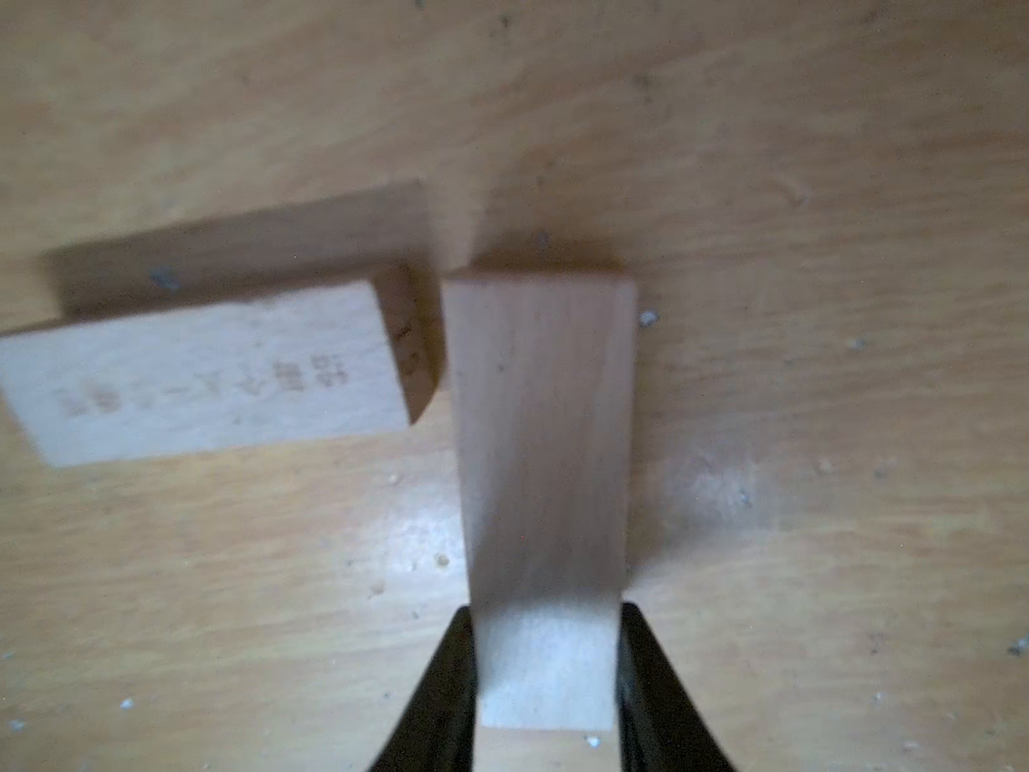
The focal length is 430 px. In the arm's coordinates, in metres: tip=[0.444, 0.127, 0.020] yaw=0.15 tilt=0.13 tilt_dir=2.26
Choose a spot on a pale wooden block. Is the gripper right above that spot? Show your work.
Pale wooden block: at (305, 363)
Where the gripper would land: (535, 630)
Gap right in the image ≈ -0.039 m
Gap up in the image ≈ 0.057 m
Image right, in the arm's axes = (cos(yaw), sin(yaw)) = (cos(0.15), sin(0.15)) = (0.989, 0.149)
Image up, in the arm's axes = (-sin(yaw), cos(yaw)) = (-0.149, 0.989)
Move = gap right × image right + gap up × image up = -0.039 × (0.989, 0.149) + 0.057 × (-0.149, 0.989) = (-0.047, 0.051) m
Goal = tip + move = (0.444, 0.127) + (-0.047, 0.051) = (0.397, 0.178) m
Distance to move = √((-0.047)² + 0.051²) = 0.069 m
Lined up (within 0.02 m)? 0.069 ≥ 0.02, so no
